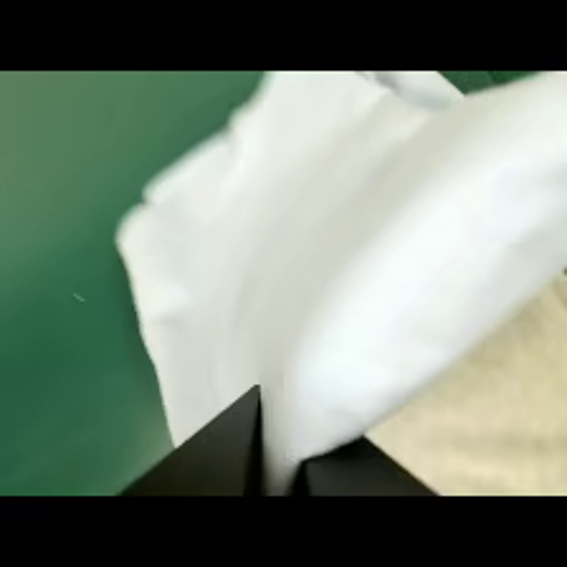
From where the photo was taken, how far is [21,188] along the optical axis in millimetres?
429

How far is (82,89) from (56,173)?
0.064m

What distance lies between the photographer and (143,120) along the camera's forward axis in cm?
41.9

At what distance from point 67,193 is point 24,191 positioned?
0.108 ft

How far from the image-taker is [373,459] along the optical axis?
11.9 centimetres

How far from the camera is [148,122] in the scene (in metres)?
0.419

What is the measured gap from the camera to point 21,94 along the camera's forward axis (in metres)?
0.426

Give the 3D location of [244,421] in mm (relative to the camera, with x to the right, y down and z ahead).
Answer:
(0, 26, 143)

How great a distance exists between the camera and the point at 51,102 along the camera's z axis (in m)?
0.425

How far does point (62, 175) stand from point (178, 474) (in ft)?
1.189

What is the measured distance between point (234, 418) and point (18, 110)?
14.54 inches

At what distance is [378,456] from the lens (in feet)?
0.392

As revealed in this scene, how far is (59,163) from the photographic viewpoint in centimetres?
42.5

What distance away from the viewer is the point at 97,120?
42.3 centimetres

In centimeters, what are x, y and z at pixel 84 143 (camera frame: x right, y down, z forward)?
(-11.8, -12.5, 42.3)

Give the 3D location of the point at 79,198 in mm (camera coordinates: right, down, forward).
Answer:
(-122, -85, 424)
